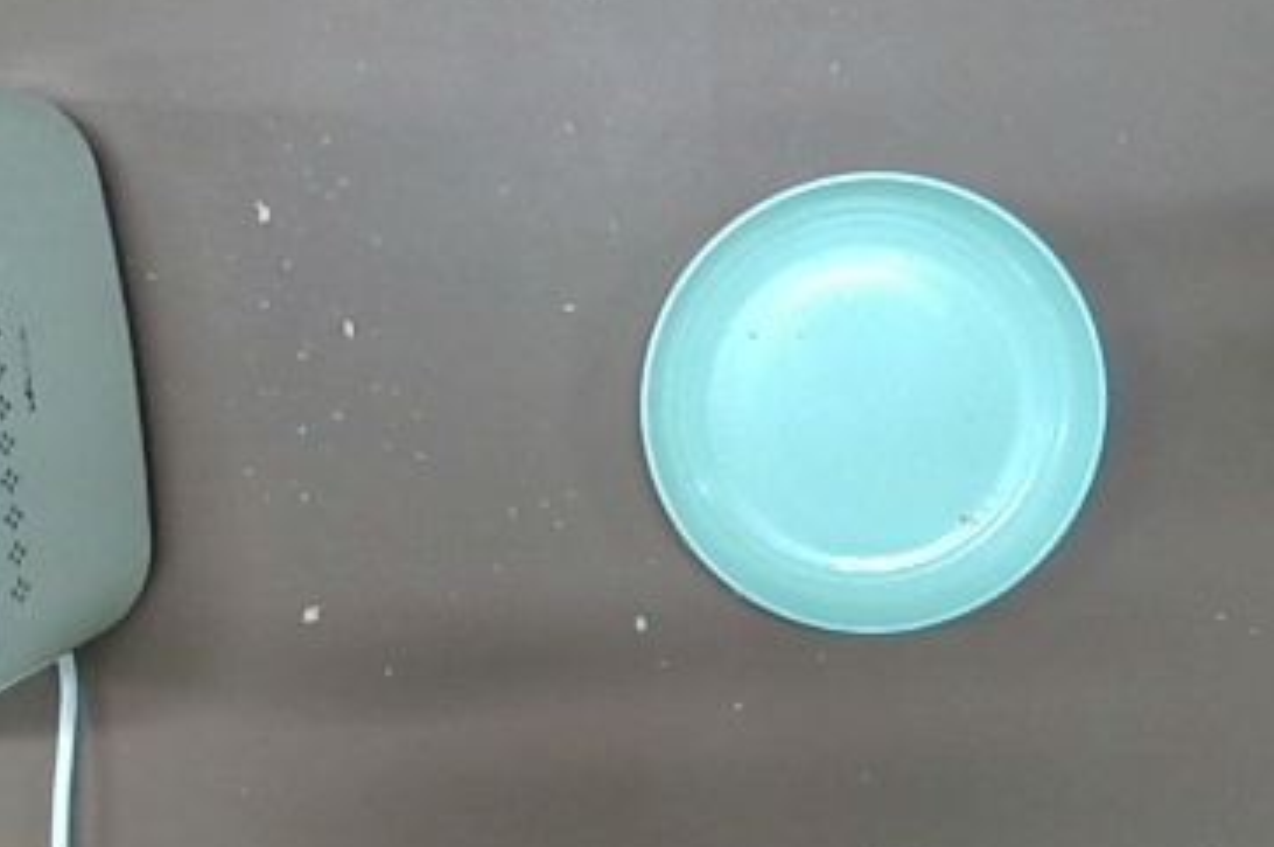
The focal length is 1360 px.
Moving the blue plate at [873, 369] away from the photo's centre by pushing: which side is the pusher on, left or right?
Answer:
Left.
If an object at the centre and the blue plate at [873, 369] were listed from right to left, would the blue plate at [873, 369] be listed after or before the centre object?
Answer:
Before.
